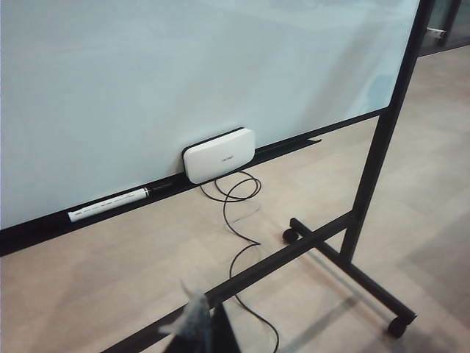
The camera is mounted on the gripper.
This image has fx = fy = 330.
Question: Give the distance from the end effector fingertips to the point seen at 219,154. (Unit: centimetres)
Answer: about 44.0 centimeters

Question: Estimate the left/right move needed to align the gripper with the board seen at 183,73. (Unit: centimetres)
Answer: left: 7.3 centimeters

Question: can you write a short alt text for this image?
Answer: lower part of a rolling whiteboard with items resting on its tray, standing on a pale floor.

Question: Identify whether the white pen seen at 111,204 is left or right of the gripper in the image.
Answer: left

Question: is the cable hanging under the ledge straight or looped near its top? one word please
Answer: looped

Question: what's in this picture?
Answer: a whiteboard on a black wheeled stand, with a white marker and a rounded white device with a black cable on its ledge.

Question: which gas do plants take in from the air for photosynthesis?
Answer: carbon dioxide

